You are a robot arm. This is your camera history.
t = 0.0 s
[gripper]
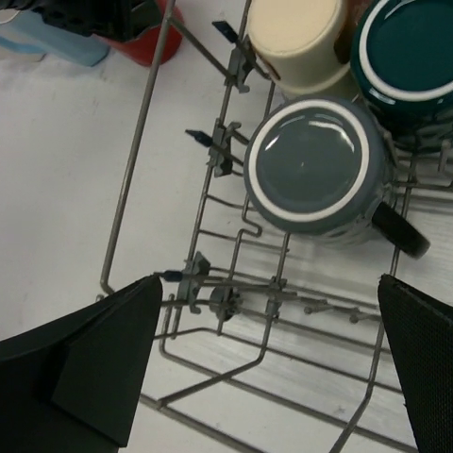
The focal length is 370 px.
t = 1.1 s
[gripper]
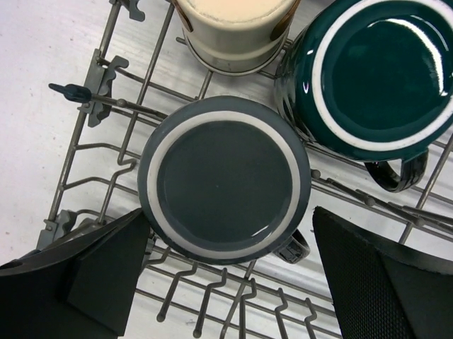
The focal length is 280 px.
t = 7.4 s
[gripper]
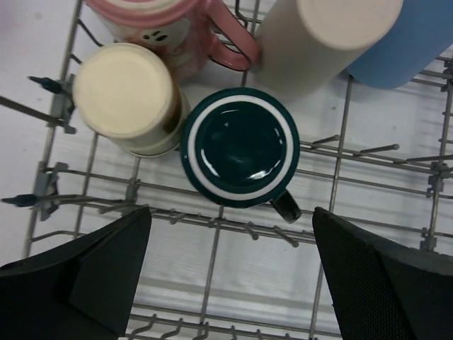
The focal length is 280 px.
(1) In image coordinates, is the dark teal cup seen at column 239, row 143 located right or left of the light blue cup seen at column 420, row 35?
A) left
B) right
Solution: A) left
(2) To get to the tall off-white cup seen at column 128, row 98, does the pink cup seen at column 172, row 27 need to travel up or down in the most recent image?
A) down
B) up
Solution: A) down
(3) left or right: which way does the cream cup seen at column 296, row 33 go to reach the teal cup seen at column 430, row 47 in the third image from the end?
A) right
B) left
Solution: A) right
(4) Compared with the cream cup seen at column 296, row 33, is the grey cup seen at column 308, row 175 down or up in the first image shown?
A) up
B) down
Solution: B) down
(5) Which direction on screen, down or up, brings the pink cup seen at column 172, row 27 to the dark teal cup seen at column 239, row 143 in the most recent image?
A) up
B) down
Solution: B) down
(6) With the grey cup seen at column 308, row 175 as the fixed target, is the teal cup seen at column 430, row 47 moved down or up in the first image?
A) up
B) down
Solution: B) down
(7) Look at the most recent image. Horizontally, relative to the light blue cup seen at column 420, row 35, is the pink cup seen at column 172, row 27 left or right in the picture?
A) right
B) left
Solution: B) left
